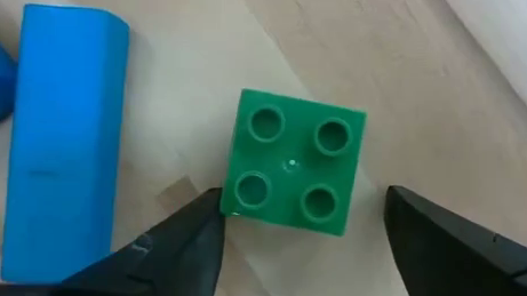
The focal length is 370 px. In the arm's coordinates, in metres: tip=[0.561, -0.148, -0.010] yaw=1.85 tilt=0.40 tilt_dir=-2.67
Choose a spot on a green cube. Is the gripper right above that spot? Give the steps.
Green cube: at (296, 161)
Going straight down, the gripper lands at: (315, 207)
Error right in the picture ~ -0.004 m
Error up in the picture ~ 0.014 m
Picture right, in the arm's axes = (cos(yaw), sin(yaw)) = (cos(1.85), sin(1.85)) = (-0.276, 0.961)
Picture up, in the arm's axes = (-sin(yaw), cos(yaw)) = (-0.961, -0.276)
Move = error right * picture right + error up * picture up = -0.004 * (-0.276, 0.961) + 0.014 * (-0.961, -0.276) = (-0.012, -0.008) m
New position = tip + move = (0.561, -0.148) + (-0.012, -0.008) = (0.549, -0.156) m
Length of the move = sqrt((-0.012)**2 + (-0.008)**2) = 0.014 m
Lined up (within 0.02 m)? 0.014 < 0.02, so yes
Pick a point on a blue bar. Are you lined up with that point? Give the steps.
Blue bar: at (65, 141)
Going straight down, the gripper lands at: (315, 207)
Error right in the picture ~ -0.059 m
Error up in the picture ~ 0.018 m
Picture right, in the arm's axes = (cos(yaw), sin(yaw)) = (cos(1.85), sin(1.85)) = (-0.276, 0.961)
Picture up, in the arm's axes = (-sin(yaw), cos(yaw)) = (-0.961, -0.276)
Move = error right * picture right + error up * picture up = -0.059 * (-0.276, 0.961) + 0.018 * (-0.961, -0.276) = (-0.001, -0.062) m
New position = tip + move = (0.561, -0.148) + (-0.001, -0.062) = (0.560, -0.210) m
Length of the move = sqrt((-0.001)**2 + (-0.062)**2) = 0.062 m
Lined up (within 0.02 m)? 0.062 >= 0.02, so no
